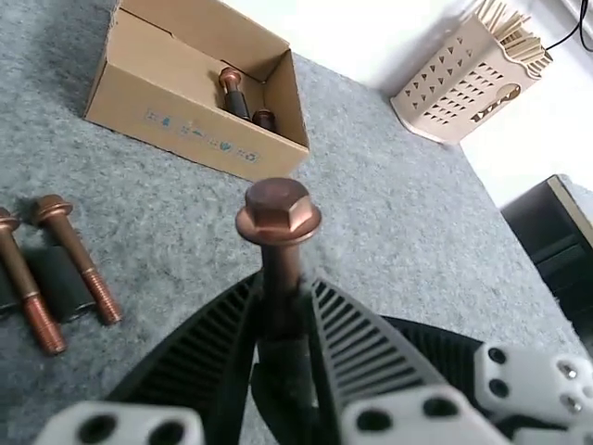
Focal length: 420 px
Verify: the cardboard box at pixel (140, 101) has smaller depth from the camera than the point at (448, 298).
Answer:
Yes.
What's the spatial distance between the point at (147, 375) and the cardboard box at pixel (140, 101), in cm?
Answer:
Approximately 21.4 cm.
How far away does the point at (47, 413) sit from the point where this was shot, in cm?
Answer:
Approximately 17.4 cm.
